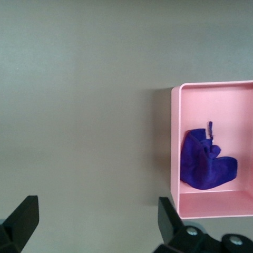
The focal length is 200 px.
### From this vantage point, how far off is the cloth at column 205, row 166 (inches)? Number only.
21.1

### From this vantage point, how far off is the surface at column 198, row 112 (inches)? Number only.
21.7

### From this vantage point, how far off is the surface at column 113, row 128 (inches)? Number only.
21.6

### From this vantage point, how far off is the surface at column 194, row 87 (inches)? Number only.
21.1

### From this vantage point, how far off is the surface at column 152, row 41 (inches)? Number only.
20.1

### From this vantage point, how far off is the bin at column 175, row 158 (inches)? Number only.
20.1

